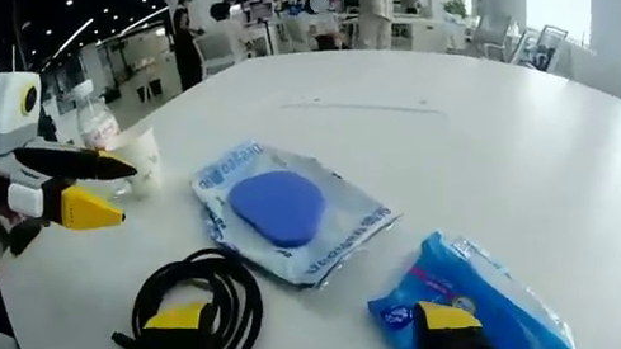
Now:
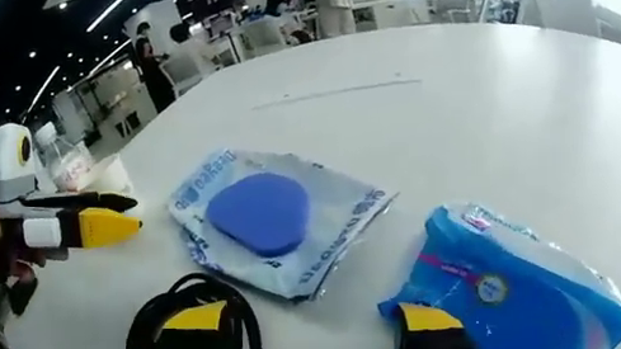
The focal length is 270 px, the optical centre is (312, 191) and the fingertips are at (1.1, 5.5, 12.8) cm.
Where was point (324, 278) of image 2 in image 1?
[328, 273]
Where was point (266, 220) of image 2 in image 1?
[282, 214]
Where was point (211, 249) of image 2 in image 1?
[228, 230]
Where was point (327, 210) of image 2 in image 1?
[339, 215]
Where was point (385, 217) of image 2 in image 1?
[388, 232]
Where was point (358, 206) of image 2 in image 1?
[367, 218]
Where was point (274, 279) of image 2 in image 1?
[285, 266]
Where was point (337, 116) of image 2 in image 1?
[360, 131]
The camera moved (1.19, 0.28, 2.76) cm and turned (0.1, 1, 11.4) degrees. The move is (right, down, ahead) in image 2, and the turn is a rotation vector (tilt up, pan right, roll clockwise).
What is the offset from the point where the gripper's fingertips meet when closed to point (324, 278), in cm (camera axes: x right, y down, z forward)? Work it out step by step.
In image 1: (328, 273)
Lens distortion: too large to triangulate
Estimated depth ≈ 13.9 cm
Right of the camera ≈ 0.6 cm
Down from the camera ≈ 4.7 cm
From the fingertips = (right, down, depth) - fingertips = (0.6, 4.7, 13.9) - (1.1, 5.5, 12.8) = (-0.5, -0.8, 1.1) cm
Would closing now pinch that exact spot? maybe
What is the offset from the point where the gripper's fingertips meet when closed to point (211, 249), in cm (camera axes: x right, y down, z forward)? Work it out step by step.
In image 1: (228, 230)
Lens distortion: too large to triangulate
Estimated depth ≈ 21.2 cm
Right of the camera ≈ -8.5 cm
Down from the camera ≈ 4.9 cm
From the fingertips = (right, down, depth) - fingertips = (-8.5, 4.9, 21.2) - (1.1, 5.5, 12.8) = (-9.6, -0.6, 8.4) cm
Would closing now pinch that exact spot? no
